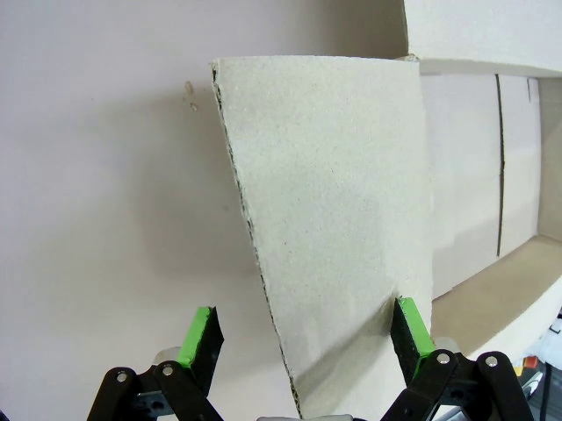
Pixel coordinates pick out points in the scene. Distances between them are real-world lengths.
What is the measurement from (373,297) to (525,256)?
365mm

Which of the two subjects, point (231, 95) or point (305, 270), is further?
point (305, 270)

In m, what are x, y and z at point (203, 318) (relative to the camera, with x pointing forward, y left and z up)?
(0.124, 0.032, -0.043)

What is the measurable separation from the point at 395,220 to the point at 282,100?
79 mm

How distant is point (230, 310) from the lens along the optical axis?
0.262m

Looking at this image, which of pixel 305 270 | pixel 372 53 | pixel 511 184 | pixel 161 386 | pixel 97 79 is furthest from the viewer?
pixel 511 184

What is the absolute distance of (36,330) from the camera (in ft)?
0.691

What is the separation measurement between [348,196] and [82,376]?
11.46 inches

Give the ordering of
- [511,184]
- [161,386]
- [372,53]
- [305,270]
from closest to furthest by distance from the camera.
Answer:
[161,386], [305,270], [372,53], [511,184]

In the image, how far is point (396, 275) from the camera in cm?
15.2

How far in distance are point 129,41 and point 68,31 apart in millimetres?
51

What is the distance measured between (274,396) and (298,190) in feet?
0.908

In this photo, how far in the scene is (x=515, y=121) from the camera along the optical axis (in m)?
0.316

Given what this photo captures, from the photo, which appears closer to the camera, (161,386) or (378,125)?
(161,386)

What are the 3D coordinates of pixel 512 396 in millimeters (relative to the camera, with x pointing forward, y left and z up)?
(67, -70, -55)

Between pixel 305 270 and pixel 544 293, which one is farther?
pixel 544 293

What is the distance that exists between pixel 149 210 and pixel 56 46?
0.483 feet

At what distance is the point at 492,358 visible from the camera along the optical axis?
85mm

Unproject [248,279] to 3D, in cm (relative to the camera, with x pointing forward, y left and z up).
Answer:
(26.0, 2.7, -5.3)

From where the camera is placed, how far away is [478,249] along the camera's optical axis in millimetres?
342

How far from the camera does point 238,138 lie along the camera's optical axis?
0.339 feet

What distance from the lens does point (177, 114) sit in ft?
0.690

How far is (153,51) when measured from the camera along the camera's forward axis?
0.630ft
